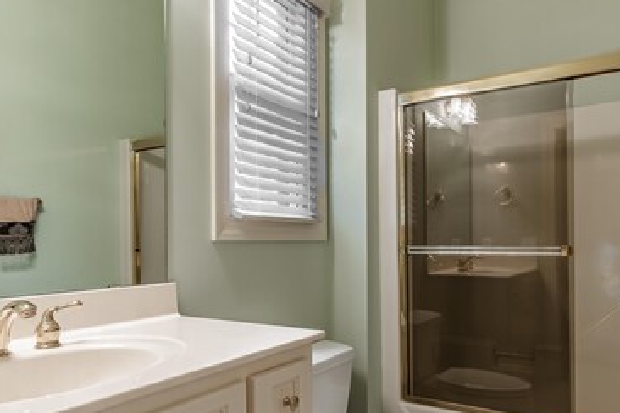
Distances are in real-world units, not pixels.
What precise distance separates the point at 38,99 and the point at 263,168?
768 mm

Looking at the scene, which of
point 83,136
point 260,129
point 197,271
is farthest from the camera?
point 260,129

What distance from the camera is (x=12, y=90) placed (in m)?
1.14

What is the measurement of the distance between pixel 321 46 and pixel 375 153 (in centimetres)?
50

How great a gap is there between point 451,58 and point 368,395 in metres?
1.89

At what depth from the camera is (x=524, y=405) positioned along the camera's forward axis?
1.92m

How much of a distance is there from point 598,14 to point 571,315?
57.7 inches

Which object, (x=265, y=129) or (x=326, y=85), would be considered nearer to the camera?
(x=265, y=129)

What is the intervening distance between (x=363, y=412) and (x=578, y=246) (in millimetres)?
1268

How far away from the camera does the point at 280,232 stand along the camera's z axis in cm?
182

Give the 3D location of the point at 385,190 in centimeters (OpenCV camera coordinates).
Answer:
(33, -6, 214)

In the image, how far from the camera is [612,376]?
213 centimetres

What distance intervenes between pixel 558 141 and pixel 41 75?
2080mm

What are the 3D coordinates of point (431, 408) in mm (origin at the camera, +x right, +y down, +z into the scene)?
(510, 852, 1952)

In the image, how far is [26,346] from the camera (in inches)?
39.5

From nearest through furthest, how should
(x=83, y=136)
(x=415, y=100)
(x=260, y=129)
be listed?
(x=83, y=136) < (x=260, y=129) < (x=415, y=100)

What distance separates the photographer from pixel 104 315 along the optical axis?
1.22 m

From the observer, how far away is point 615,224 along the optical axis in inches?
87.6

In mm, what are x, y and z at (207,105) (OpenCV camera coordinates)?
(-324, -315, 1576)

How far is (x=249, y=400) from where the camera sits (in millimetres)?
898

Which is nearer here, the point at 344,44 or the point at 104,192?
the point at 104,192

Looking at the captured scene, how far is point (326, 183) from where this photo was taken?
6.86ft

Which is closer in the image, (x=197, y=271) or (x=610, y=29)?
(x=197, y=271)
